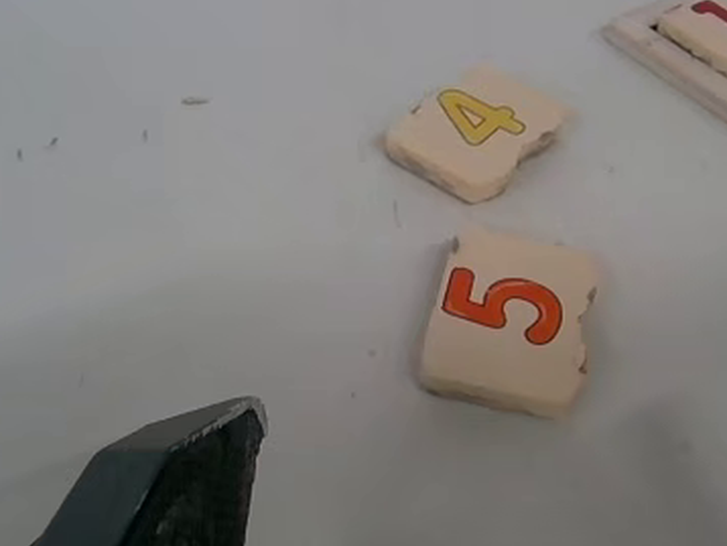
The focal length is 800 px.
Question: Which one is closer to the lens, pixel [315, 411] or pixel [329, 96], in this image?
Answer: pixel [315, 411]

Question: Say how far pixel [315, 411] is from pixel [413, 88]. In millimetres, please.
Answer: 89

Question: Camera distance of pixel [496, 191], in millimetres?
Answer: 163

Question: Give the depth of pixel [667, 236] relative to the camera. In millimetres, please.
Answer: 156

